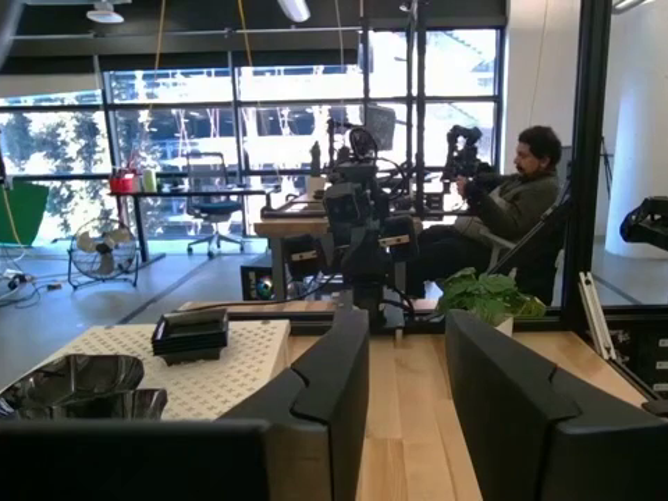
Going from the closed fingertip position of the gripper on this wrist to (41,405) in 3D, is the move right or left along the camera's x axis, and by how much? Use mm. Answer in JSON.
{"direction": "left", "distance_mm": 214}

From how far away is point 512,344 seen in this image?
0.270 feet

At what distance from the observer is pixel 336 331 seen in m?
0.093

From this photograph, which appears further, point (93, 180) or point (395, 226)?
point (93, 180)

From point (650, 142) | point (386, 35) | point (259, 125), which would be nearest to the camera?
point (650, 142)

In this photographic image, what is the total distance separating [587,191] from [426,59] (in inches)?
158.34

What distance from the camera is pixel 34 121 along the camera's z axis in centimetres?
466.5

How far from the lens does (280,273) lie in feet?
7.075

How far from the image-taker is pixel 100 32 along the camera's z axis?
4.500 meters

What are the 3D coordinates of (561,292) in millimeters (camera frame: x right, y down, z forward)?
(409, 76, 777)

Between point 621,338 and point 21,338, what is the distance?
11.550ft

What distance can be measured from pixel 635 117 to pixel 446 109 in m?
1.662

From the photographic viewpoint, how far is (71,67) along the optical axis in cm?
457.2

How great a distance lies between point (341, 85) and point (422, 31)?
0.904m

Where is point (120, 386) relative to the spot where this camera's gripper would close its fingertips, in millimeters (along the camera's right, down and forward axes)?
(-173, 78, 228)

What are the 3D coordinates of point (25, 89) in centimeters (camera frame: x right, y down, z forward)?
(-300.0, -156.9, 462.6)

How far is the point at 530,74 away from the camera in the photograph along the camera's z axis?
4.006 m

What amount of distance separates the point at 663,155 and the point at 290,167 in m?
3.286

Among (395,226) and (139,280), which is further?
(139,280)

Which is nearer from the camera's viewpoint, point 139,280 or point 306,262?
point 306,262

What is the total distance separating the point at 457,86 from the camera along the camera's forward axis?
4.358m

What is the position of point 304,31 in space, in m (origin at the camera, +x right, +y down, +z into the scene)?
(-0.281, -2.110, 4.379)

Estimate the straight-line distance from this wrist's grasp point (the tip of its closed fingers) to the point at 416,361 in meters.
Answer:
0.609

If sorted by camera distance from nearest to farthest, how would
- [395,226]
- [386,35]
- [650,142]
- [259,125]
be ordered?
[395,226]
[650,142]
[386,35]
[259,125]

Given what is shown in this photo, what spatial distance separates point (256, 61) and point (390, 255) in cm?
433.1

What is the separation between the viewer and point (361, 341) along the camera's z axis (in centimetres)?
8.6

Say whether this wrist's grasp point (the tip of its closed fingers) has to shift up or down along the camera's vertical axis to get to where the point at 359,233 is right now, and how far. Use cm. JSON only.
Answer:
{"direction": "up", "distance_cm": 4.4}
